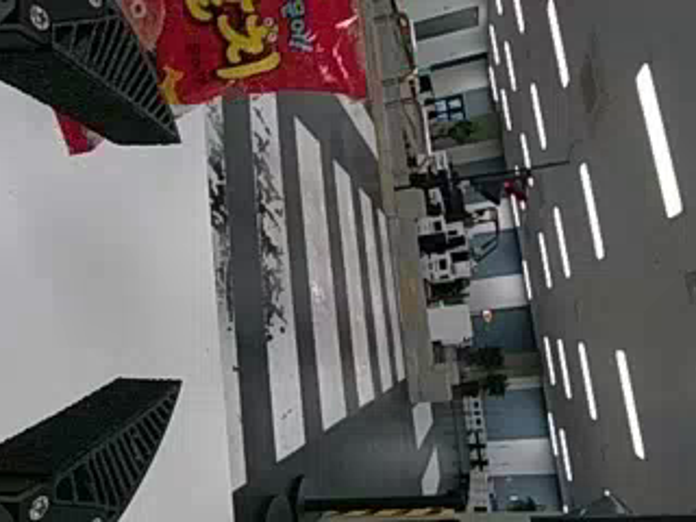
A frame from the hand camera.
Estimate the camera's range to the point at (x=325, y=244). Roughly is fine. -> About 3.8 m
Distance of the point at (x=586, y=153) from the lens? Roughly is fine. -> About 6.0 m
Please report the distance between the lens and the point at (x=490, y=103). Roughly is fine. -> About 14.3 m
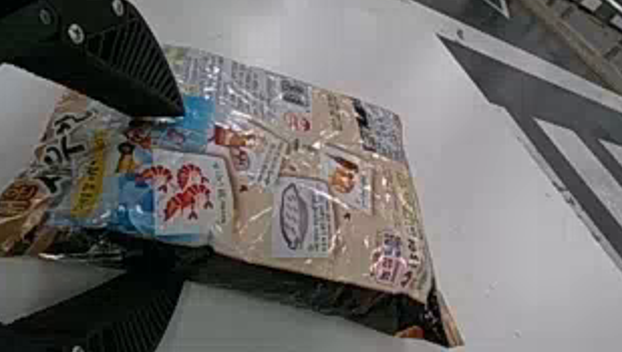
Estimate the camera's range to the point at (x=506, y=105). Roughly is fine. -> About 3.1 m
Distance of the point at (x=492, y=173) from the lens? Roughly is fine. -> About 0.4 m
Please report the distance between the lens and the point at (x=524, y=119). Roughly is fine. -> About 3.1 m
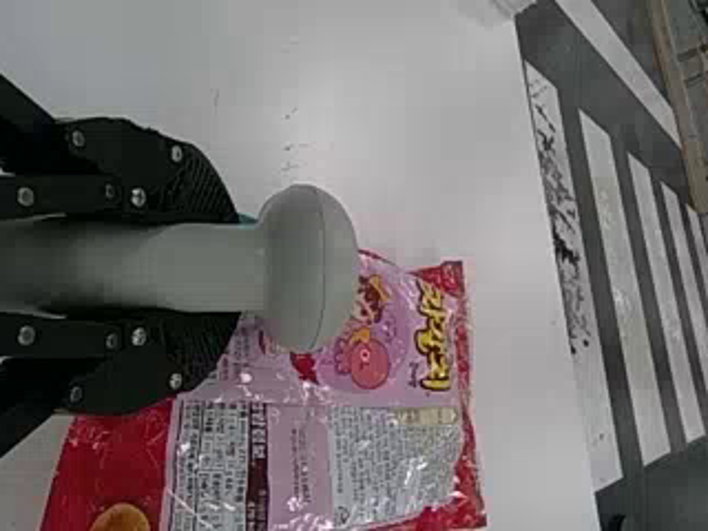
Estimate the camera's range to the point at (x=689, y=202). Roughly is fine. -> About 5.0 m
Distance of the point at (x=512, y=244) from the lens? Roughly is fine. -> About 0.5 m
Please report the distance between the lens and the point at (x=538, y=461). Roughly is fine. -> About 0.4 m
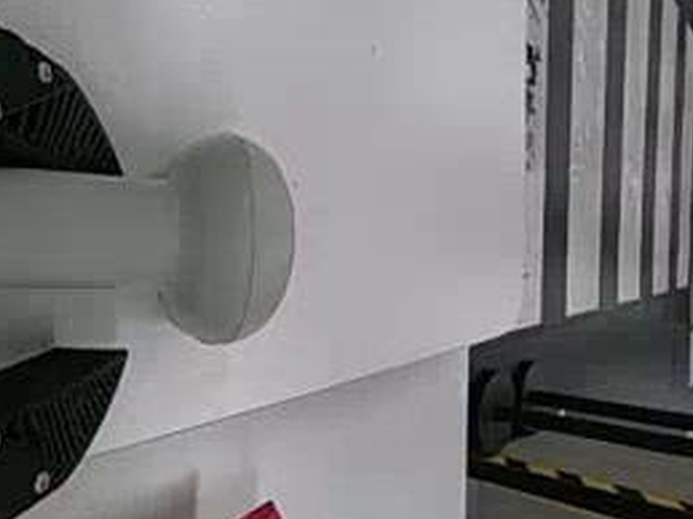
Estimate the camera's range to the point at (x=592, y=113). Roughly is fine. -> About 3.1 m
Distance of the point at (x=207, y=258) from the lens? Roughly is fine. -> About 0.2 m
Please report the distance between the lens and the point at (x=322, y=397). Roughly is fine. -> About 0.4 m
